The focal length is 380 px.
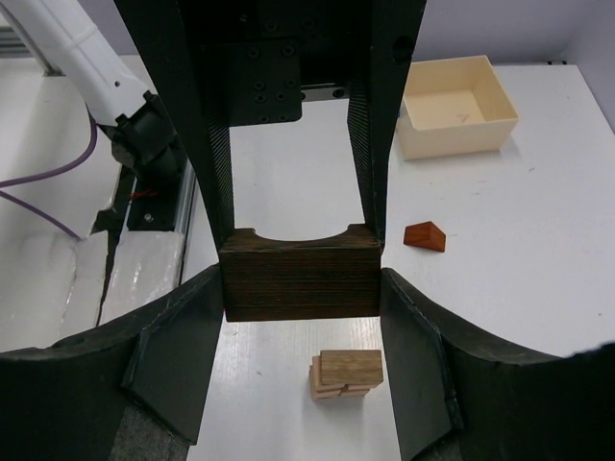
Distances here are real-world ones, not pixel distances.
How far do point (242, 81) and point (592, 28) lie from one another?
2.690 feet

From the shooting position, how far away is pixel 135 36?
123mm

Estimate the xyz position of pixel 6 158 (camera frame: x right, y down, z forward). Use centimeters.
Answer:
(-52.0, -11.7, 62.8)

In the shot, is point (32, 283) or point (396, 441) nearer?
point (396, 441)

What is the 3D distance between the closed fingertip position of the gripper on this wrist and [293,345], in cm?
34.7

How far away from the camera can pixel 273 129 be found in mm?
651

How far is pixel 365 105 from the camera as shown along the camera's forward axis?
146 millimetres

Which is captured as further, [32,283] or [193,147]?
[32,283]

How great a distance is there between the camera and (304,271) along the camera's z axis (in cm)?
14.0

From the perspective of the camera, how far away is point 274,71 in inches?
6.63

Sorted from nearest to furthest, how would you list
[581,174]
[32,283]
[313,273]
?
[313,273] < [32,283] < [581,174]

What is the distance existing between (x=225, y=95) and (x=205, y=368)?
0.400 feet

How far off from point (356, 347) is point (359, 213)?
195 millimetres

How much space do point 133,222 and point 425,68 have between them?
53.4 centimetres

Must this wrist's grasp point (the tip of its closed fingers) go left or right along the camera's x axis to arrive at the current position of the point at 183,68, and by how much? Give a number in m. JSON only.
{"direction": "left", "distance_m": 0.041}

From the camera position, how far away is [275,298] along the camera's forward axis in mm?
143

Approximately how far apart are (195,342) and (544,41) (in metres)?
0.904

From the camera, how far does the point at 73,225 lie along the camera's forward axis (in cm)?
56.8

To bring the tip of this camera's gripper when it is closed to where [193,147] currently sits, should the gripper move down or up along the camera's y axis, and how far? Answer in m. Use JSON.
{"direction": "up", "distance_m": 0.049}

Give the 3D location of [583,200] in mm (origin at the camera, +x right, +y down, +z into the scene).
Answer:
(414, -43, 574)

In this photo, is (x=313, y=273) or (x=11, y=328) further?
(x=11, y=328)

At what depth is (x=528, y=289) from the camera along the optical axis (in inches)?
19.82

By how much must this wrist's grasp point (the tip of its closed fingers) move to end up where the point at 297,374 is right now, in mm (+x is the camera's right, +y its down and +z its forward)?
(-16, 158, 306)

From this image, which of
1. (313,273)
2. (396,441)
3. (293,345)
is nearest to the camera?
(313,273)

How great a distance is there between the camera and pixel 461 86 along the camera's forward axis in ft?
2.235

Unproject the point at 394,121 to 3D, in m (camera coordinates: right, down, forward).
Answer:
(0.030, -0.041, 0.144)

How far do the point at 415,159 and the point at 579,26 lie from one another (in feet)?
1.509
